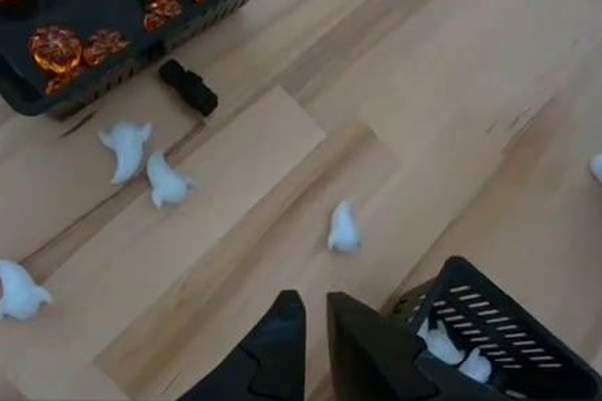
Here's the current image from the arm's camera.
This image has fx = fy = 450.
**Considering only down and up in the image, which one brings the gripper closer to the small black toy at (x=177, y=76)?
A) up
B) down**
A) up

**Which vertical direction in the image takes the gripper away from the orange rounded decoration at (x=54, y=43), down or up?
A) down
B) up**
A) down

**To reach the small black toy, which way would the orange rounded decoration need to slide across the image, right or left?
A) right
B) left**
A) right

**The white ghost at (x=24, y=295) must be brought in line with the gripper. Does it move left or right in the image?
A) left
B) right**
B) right

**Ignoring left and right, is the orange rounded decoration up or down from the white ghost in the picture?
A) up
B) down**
A) up

